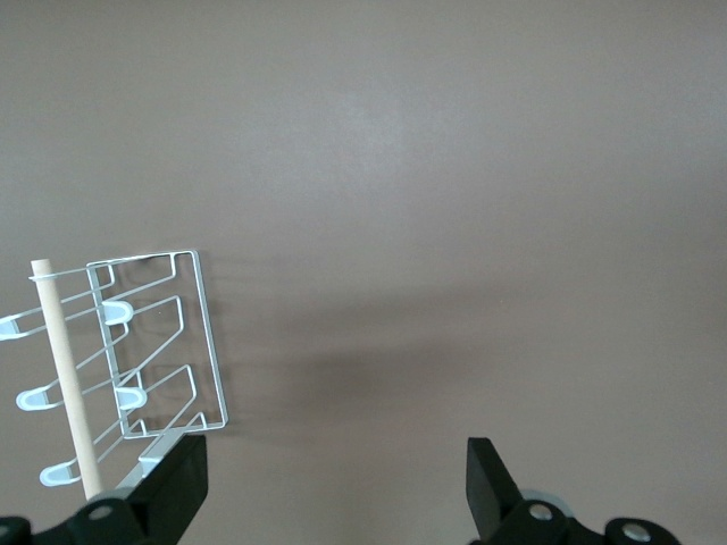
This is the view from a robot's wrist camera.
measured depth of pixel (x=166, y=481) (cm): 11.9
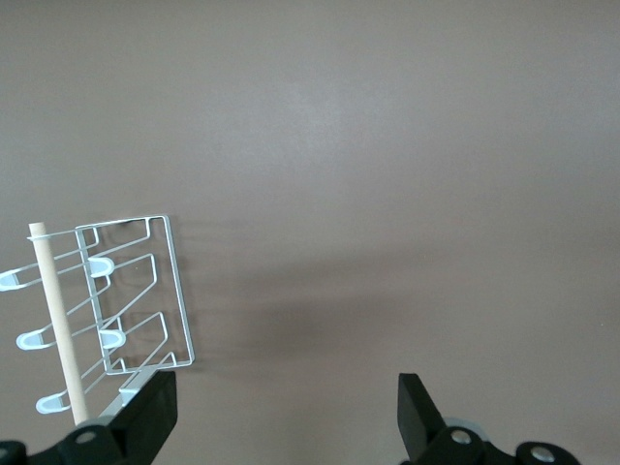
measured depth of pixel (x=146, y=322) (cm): 55.9
